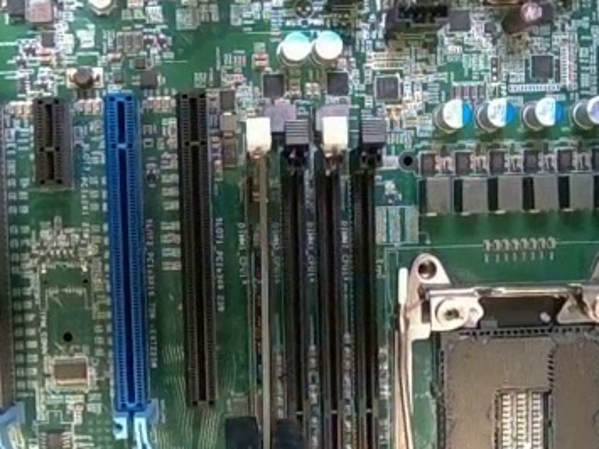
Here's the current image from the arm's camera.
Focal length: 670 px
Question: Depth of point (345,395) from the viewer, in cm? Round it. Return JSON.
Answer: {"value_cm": 20}

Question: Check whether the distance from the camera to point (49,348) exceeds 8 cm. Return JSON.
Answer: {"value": true}

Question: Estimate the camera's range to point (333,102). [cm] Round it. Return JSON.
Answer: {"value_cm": 20}

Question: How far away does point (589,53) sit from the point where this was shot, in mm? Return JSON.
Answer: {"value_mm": 208}

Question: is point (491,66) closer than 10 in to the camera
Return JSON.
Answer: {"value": true}

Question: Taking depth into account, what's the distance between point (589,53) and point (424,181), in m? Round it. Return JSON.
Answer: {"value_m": 0.06}

